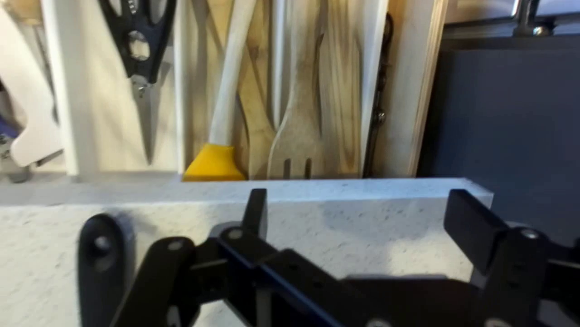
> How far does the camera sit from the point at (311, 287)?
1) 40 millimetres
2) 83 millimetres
2
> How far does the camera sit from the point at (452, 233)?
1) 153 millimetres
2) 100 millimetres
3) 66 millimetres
1
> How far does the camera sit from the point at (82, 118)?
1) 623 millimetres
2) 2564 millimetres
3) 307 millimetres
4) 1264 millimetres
3
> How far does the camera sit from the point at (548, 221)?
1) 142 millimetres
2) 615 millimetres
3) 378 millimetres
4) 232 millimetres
4
